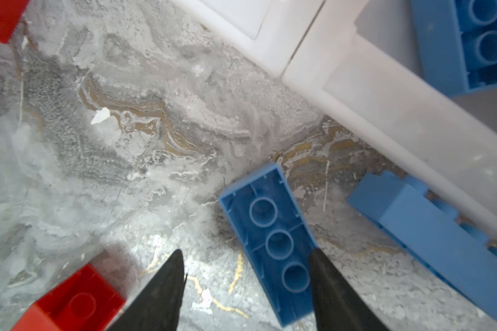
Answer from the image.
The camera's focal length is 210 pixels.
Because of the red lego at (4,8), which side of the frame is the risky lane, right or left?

left

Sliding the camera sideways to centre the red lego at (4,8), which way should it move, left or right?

left

